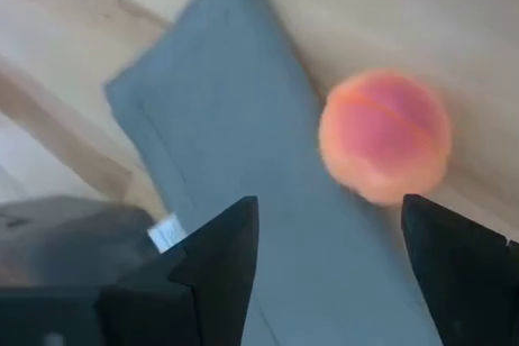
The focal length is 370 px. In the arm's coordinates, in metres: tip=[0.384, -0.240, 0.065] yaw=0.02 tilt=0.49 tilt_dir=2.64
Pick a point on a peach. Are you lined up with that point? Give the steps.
Peach: pixel (387, 135)
Where the gripper would land: (363, 182)
Offset right in the picture ~ 0.010 m
Offset up in the picture ~ 0.020 m
Picture right, in the arm's axes = (cos(yaw), sin(yaw)) = (cos(0.02), sin(0.02)) = (1.000, 0.020)
Picture up, in the arm's axes = (-sin(yaw), cos(yaw)) = (-0.020, 1.000)
Move = offset right * picture right + offset up * picture up = 0.010 * (1.000, 0.020) + 0.020 * (-0.020, 1.000) = (0.010, 0.020) m
Goal = tip + move = (0.384, -0.240) + (0.010, 0.020) = (0.394, -0.220) m
Length of the move = sqrt(0.010**2 + 0.020**2) = 0.022 m
Lined up (within 0.02 m)? 0.022 >= 0.02, so no
